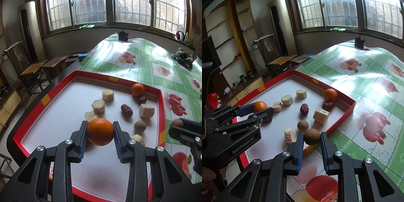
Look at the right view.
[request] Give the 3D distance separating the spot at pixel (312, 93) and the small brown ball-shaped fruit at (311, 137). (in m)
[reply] 0.178m
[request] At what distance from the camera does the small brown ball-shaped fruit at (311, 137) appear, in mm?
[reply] 108mm
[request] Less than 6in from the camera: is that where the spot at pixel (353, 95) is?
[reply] no
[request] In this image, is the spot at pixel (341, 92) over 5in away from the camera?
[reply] yes
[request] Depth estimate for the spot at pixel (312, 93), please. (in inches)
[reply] 10.8in
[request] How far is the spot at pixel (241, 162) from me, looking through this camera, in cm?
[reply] 13.0cm
